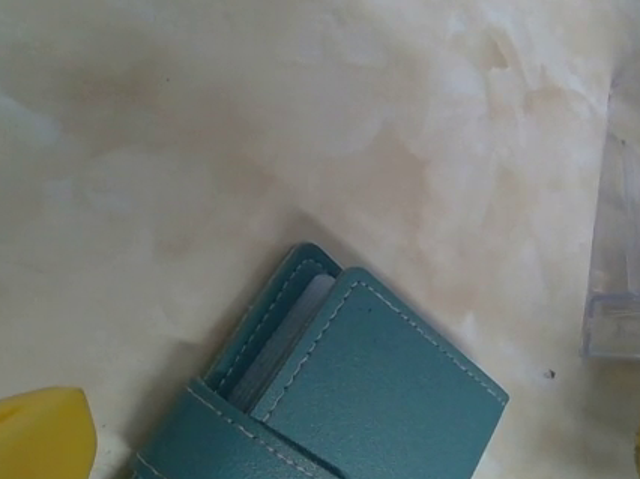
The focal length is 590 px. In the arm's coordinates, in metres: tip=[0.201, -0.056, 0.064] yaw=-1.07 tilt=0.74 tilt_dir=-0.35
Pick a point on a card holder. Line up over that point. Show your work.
Card holder: at (341, 427)
Where the gripper would land: (248, 360)
Error right in the picture ≈ 0.019 m
Error up in the picture ≈ -0.016 m
Picture right, in the arm's axes = (cos(yaw), sin(yaw)) = (cos(-1.07), sin(-1.07)) = (0.480, -0.877)
Picture up, in the arm's axes = (-sin(yaw), cos(yaw)) = (0.877, 0.480)
Move = error right × picture right + error up × picture up = 0.019 × (0.480, -0.877) + (-0.016) × (0.877, 0.480) = (-0.005, -0.024) m
New position = tip + move = (0.201, -0.056) + (-0.005, -0.024) = (0.196, -0.080) m
Length of the move = √((-0.005)² + (-0.024)²) = 0.025 m
Lined up already (within 0.02 m)? 0.025 ≥ 0.02, so no
